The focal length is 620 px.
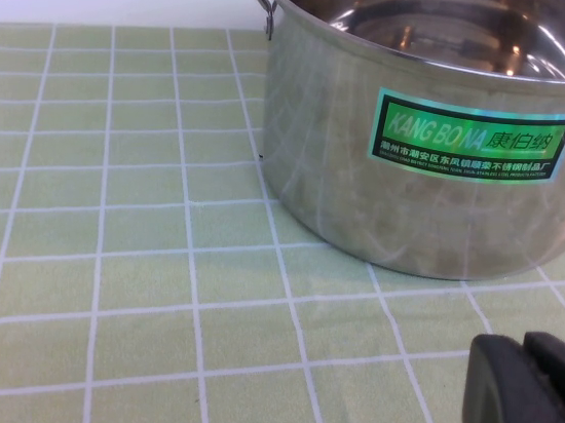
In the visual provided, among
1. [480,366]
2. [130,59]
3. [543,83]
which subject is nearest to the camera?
[480,366]

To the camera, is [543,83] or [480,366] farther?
[543,83]

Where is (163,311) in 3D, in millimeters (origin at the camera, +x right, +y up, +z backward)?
(-63, -53, -325)

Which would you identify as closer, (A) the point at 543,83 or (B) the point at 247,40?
(A) the point at 543,83

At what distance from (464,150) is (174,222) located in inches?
7.08

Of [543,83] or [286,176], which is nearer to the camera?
[543,83]

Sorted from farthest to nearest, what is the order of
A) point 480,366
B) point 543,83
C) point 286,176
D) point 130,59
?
point 130,59, point 286,176, point 543,83, point 480,366

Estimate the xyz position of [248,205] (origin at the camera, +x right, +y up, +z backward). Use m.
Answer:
(-0.022, 0.004, -0.400)

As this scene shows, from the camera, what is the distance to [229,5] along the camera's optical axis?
60.1cm

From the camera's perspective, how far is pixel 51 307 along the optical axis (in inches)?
12.66

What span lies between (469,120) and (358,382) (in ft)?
0.439

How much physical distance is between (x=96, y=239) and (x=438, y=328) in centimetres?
20.0

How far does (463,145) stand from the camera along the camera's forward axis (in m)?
0.290

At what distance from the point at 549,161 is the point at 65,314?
9.87 inches

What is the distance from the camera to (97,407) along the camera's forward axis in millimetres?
279

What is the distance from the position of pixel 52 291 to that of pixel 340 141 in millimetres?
172

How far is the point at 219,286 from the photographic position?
1.123ft

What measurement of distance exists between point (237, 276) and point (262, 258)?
0.021 metres

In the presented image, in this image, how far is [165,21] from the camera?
60.3 cm

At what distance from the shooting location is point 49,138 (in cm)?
44.2

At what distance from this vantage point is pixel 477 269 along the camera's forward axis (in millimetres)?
352

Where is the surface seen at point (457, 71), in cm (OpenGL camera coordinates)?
(7.3, 5.8, -26.1)

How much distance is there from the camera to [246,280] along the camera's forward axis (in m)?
0.348
